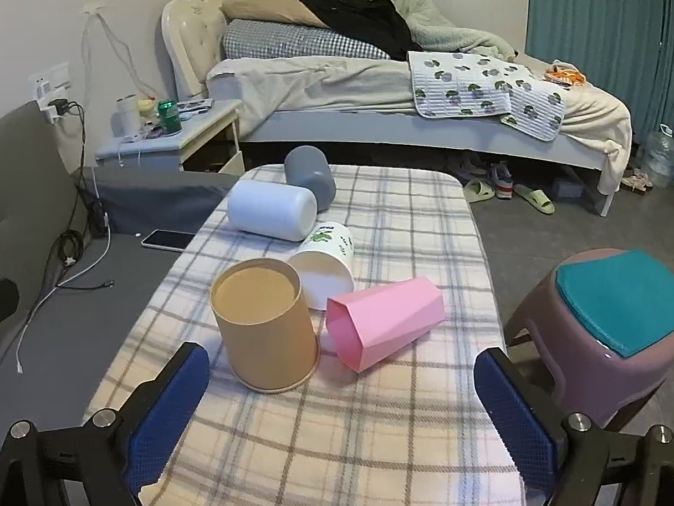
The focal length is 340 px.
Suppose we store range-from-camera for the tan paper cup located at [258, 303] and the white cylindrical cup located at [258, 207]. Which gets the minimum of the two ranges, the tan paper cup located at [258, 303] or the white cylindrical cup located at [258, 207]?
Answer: The tan paper cup.
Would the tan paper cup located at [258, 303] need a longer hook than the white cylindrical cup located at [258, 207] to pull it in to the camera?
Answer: No.
